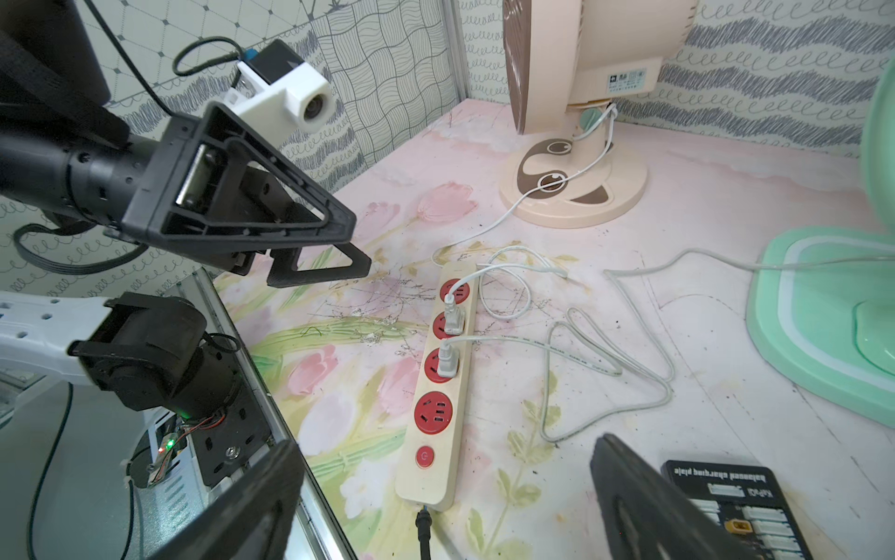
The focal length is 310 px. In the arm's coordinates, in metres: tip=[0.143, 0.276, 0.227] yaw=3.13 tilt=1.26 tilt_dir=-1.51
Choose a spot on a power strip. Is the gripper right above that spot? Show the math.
Power strip: pixel (430, 451)
Where the gripper would land: (502, 550)
Gap right in the image ~ -0.053 m
Gap up in the image ~ 0.059 m
Image right, in the arm's axes = (cos(yaw), sin(yaw)) = (cos(3.13), sin(3.13)) = (-1.000, 0.012)
Image up, in the arm's axes = (-sin(yaw), cos(yaw)) = (-0.012, -1.000)
Move = gap right * image right + gap up * image up = -0.053 * (-1.000, 0.012) + 0.059 * (-0.012, -1.000) = (0.052, -0.060) m
Target = tip + move = (0.143, 0.276) + (0.052, -0.060) = (0.195, 0.216) m
Distance to move = sqrt(0.052**2 + (-0.060)**2) = 0.079 m
Lined up (within 0.02 m)? 0.079 >= 0.02, so no
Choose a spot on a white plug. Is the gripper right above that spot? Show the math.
White plug: pixel (449, 354)
Where the gripper would land: (502, 550)
Gap right in the image ~ -0.031 m
Gap up in the image ~ 0.133 m
Image right, in the arm's axes = (cos(yaw), sin(yaw)) = (cos(3.13), sin(3.13)) = (-1.000, 0.012)
Image up, in the arm's axes = (-sin(yaw), cos(yaw)) = (-0.012, -1.000)
Move = gap right * image right + gap up * image up = -0.031 * (-1.000, 0.012) + 0.133 * (-0.012, -1.000) = (0.029, -0.133) m
Target = tip + move = (0.143, 0.276) + (0.029, -0.133) = (0.172, 0.143) m
Distance to move = sqrt(0.029**2 + (-0.133)**2) = 0.136 m
Lined up (within 0.02 m)? 0.136 >= 0.02, so no
